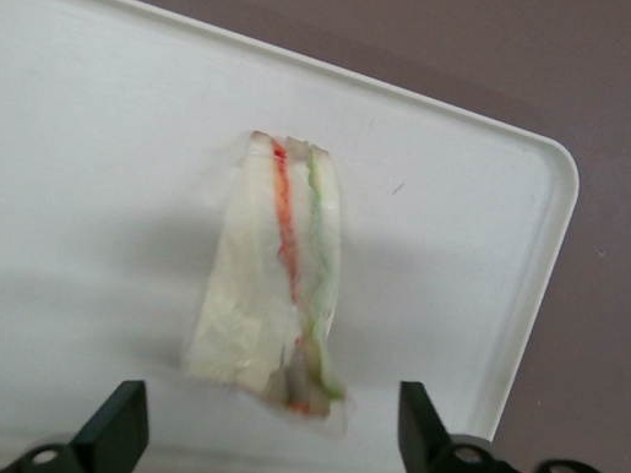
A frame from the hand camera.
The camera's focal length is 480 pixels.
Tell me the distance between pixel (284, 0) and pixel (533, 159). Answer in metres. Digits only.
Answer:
0.184
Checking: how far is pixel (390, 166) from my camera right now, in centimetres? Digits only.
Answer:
28.8
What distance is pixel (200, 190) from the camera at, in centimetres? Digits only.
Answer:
26.7
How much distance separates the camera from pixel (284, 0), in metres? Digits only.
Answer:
0.260
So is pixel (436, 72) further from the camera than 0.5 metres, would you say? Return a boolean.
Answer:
False
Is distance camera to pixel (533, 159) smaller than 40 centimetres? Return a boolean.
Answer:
True
